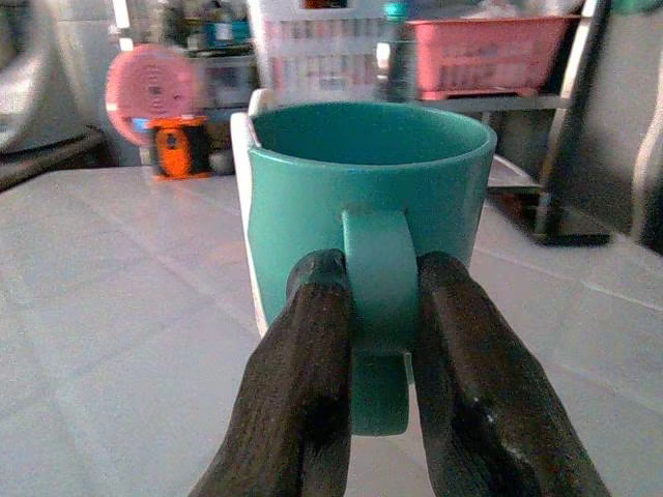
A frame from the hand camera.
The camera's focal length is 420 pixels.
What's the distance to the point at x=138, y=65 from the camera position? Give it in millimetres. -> 596 mm.
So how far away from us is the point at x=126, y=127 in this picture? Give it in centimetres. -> 61.4 cm.
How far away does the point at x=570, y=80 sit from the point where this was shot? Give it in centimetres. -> 68.5 cm.
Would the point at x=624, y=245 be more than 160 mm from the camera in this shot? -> Yes.
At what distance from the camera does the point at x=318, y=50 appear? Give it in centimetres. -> 63.2 cm.
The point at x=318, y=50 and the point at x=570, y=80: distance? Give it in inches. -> 16.5 in.
